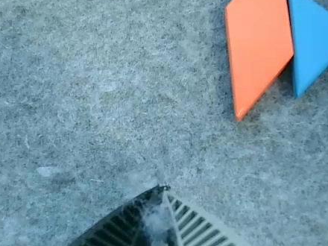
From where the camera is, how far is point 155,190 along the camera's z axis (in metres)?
0.124

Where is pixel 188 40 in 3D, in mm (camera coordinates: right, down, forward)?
(11, -37, 153)

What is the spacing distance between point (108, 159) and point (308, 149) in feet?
0.273

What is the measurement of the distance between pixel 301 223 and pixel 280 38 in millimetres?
73

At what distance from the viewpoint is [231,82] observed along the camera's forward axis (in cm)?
14.5

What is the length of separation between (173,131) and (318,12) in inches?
2.92

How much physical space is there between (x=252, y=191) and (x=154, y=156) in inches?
1.70

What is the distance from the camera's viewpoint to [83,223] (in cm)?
14.3

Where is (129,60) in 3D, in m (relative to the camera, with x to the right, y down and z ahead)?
(-0.016, -0.029, 0.156)

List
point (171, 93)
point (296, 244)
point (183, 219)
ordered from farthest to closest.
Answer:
1. point (171, 93)
2. point (296, 244)
3. point (183, 219)

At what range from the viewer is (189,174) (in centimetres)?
13.9

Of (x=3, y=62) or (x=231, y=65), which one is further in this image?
(x=3, y=62)

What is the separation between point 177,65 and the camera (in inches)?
5.95

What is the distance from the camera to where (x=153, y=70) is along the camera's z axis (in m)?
0.153

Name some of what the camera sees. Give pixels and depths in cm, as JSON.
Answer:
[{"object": "light blue triangle", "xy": [315, 37], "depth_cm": 13.3}, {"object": "orange parallelogram", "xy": [257, 37], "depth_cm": 13.7}]

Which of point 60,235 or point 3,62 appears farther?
point 3,62

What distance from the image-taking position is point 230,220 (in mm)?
132

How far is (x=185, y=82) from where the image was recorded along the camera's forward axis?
14.9 centimetres
